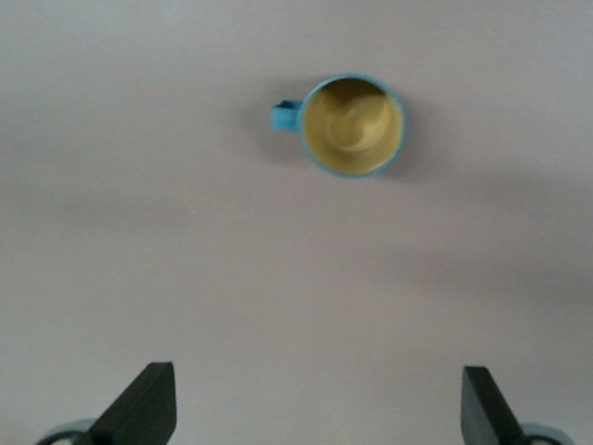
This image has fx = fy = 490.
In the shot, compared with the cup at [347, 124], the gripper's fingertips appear lower.
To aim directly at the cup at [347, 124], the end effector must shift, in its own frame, up.
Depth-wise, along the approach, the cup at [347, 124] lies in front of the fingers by 32.4 cm.
